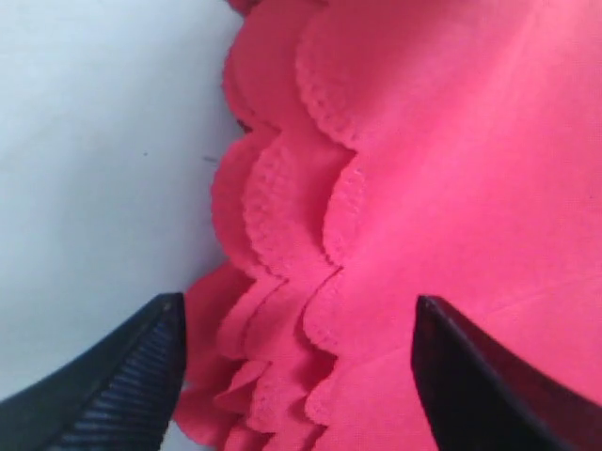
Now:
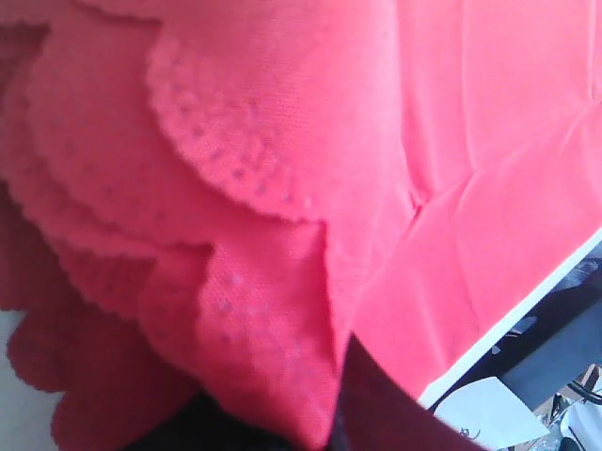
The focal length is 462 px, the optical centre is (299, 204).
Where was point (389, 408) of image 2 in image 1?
on the gripper
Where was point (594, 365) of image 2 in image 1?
out of view
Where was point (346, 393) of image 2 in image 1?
on the gripper
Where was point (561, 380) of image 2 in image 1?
out of view
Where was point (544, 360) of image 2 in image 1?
out of view
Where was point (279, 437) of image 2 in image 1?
on the gripper
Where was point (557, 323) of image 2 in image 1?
out of view
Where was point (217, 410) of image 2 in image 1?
on the gripper
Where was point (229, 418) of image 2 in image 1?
on the gripper
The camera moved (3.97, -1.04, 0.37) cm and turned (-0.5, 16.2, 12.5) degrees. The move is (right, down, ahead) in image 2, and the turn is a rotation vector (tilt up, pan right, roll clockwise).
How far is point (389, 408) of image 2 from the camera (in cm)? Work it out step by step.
In image 1: it moves with the camera, so can't triangulate
Depth by eye ≈ 7.0 cm
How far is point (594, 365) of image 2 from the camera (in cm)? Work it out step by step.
In image 1: out of view, so can't triangulate
Depth by eye ≈ 51.5 cm
